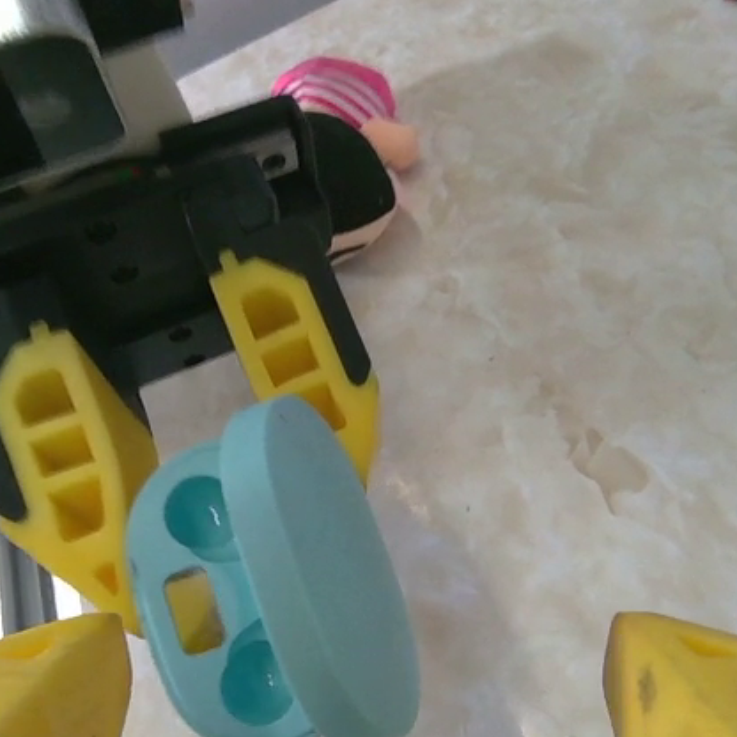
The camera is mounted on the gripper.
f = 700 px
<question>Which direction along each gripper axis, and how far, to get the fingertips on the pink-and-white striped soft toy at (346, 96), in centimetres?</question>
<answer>Left 1.0 centimetres / up 4.6 centimetres / forward 41.9 centimetres.</answer>
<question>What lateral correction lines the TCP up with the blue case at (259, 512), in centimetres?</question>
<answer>Left 1.5 centimetres.</answer>
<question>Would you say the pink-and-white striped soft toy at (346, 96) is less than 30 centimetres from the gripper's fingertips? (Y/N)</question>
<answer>N.</answer>
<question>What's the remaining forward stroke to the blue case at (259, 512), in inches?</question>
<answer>About 0.5 inches.</answer>
